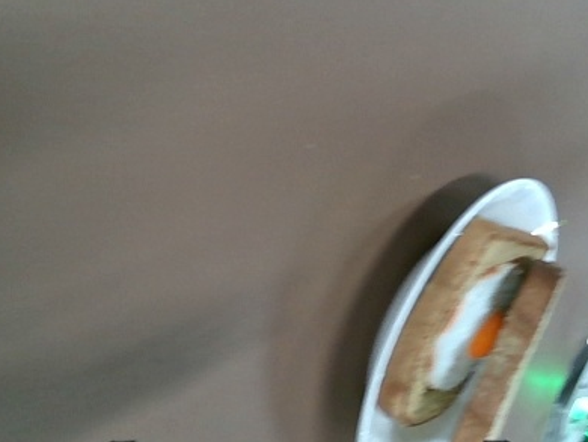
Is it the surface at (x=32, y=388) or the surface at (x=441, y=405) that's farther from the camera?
The surface at (x=441, y=405)
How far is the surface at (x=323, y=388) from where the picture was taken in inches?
About 12.0 inches
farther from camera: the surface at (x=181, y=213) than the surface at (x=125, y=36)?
Yep
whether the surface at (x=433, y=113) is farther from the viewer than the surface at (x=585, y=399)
Nope
